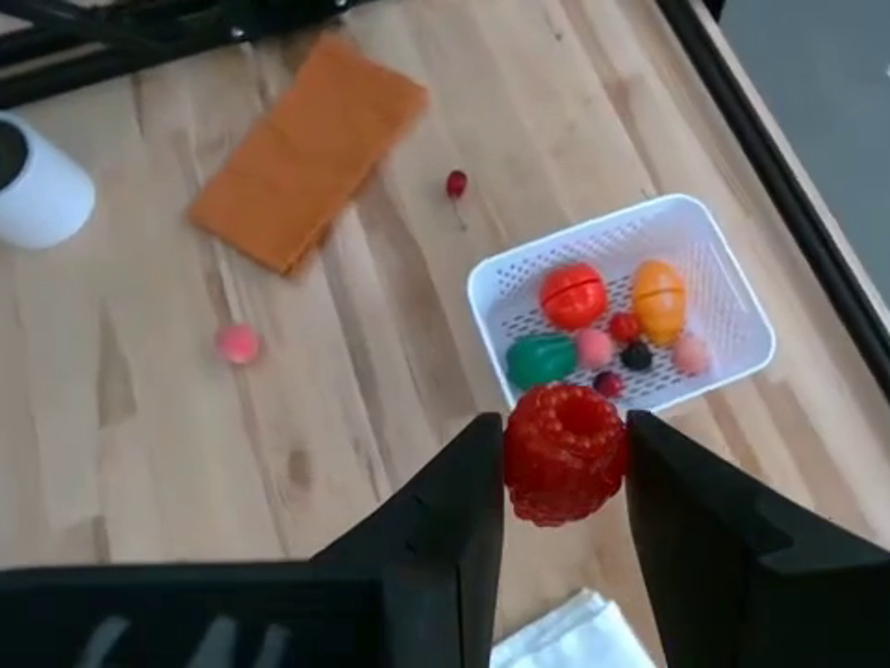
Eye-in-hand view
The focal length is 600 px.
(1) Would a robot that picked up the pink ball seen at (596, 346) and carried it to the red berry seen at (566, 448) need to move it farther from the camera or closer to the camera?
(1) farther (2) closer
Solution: 2
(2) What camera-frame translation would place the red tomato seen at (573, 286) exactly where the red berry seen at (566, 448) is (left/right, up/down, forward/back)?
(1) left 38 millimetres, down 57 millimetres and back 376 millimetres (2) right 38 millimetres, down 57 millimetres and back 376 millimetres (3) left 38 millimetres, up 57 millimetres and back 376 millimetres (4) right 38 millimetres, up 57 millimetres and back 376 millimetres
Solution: 1
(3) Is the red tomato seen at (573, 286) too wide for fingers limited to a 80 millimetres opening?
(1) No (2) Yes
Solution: 1
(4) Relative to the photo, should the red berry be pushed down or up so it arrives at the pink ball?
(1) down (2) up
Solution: 2
